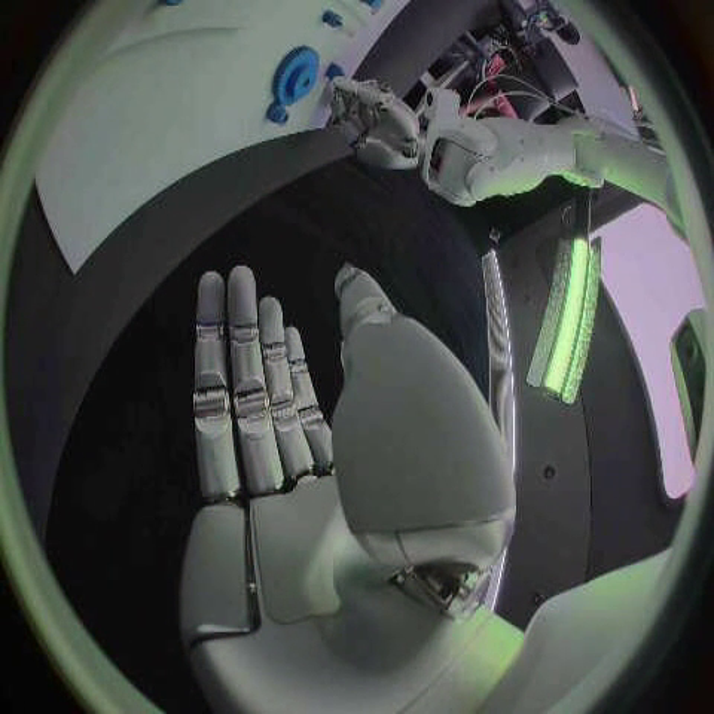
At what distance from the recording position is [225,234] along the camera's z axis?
26.0 cm
